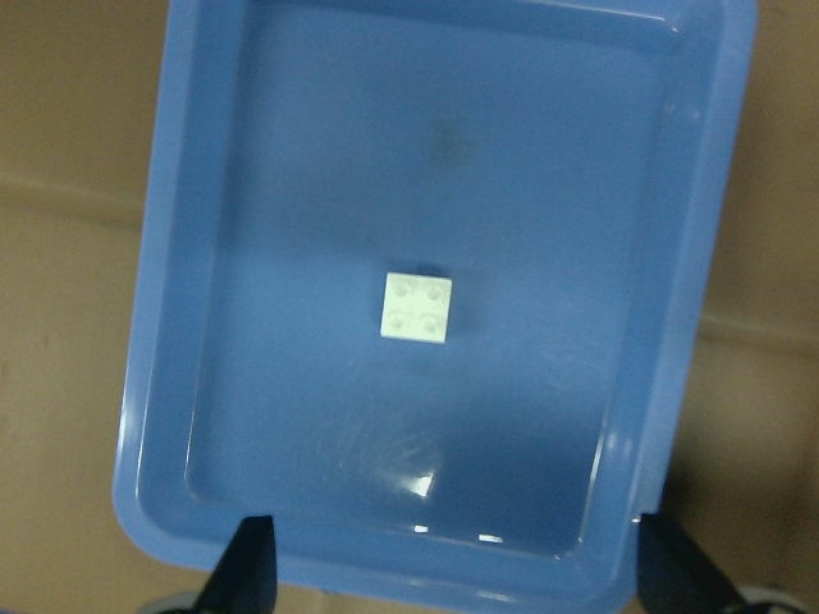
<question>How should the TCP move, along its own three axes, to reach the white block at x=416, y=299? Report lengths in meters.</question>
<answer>left by 0.011 metres, then up by 0.046 metres, then forward by 0.158 metres</answer>
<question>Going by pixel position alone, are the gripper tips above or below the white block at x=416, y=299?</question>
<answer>below</answer>
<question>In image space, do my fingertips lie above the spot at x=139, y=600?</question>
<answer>yes</answer>
